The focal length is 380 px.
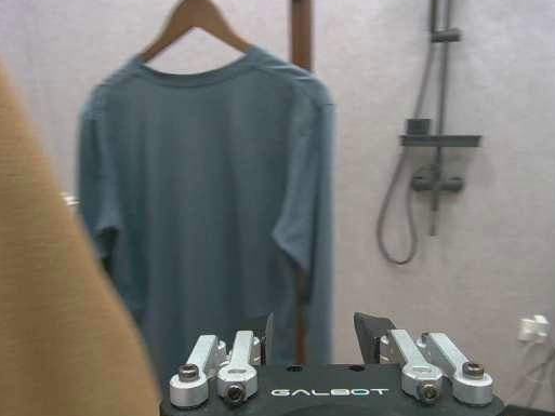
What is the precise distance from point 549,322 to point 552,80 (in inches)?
31.77

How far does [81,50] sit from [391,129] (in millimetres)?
1388

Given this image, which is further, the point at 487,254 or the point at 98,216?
the point at 487,254

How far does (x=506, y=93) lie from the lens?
48.66 inches

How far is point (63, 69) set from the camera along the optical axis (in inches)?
69.16

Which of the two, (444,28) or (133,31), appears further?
(133,31)

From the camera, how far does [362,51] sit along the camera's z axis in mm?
1356

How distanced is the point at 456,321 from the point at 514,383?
0.303 meters

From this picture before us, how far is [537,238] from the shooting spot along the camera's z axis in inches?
49.33

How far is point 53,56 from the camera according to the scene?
69.38 inches

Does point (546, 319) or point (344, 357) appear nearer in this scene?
point (546, 319)

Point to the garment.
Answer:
(207,192)

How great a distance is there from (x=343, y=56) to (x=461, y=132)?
491mm

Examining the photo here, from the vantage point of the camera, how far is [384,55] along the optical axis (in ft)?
4.384

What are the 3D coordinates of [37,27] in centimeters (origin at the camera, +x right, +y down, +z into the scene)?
(-109.8, -82.4, 176.5)

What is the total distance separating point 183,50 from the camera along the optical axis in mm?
1551

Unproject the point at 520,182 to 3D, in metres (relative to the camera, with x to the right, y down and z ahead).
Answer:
(0.812, -0.086, 1.250)

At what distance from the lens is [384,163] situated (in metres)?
1.377
